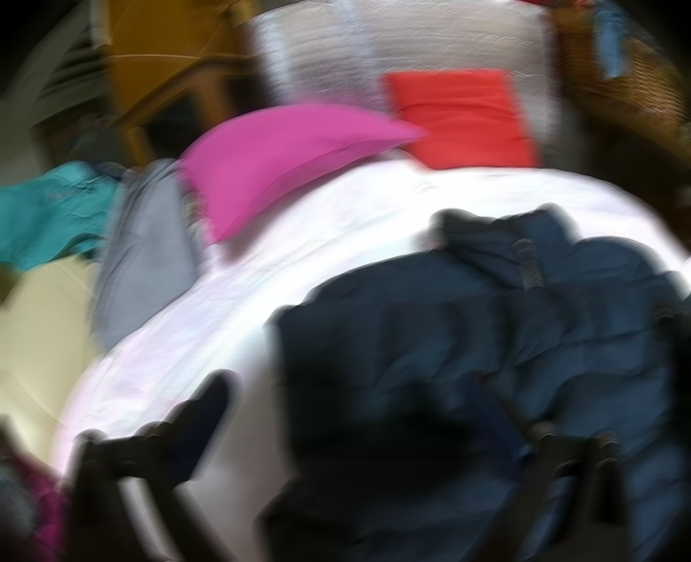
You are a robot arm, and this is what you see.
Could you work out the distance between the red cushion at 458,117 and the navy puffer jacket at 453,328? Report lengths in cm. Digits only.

63.4

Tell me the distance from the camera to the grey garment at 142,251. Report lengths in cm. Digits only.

35.8

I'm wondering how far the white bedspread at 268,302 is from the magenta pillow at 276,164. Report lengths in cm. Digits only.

18.8

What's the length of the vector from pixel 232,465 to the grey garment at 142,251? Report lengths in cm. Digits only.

39.2

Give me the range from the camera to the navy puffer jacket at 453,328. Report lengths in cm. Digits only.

17.9

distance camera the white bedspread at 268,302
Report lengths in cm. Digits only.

30.1

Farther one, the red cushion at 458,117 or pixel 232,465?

red cushion at 458,117

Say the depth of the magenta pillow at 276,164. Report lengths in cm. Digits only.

32.1

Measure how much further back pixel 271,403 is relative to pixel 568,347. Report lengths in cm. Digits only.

7.9

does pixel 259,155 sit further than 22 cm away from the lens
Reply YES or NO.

YES

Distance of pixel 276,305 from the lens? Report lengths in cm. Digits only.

29.6

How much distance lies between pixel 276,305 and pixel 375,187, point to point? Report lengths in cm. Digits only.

25.6

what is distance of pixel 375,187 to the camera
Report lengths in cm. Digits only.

41.0

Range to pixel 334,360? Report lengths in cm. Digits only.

17.9

